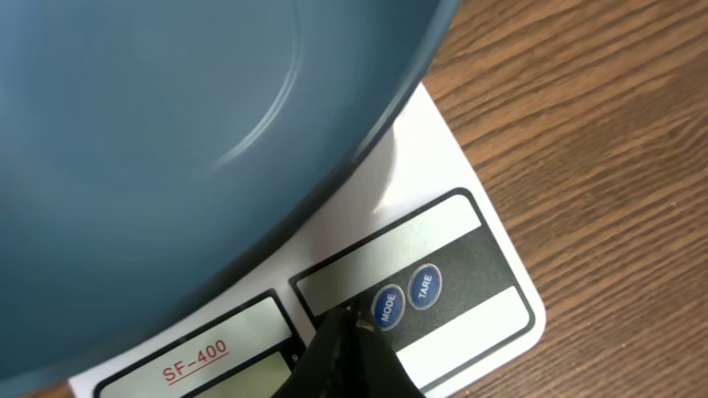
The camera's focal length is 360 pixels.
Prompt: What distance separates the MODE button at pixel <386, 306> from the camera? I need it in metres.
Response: 0.122 metres.

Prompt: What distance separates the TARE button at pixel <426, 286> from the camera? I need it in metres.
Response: 0.123 metres.

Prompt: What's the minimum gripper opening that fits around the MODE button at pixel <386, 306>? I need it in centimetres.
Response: 1.1 centimetres.

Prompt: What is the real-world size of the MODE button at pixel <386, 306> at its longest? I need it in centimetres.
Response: 1.5 centimetres.

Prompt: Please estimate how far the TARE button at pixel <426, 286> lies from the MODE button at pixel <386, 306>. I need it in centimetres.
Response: 1.5 centimetres.

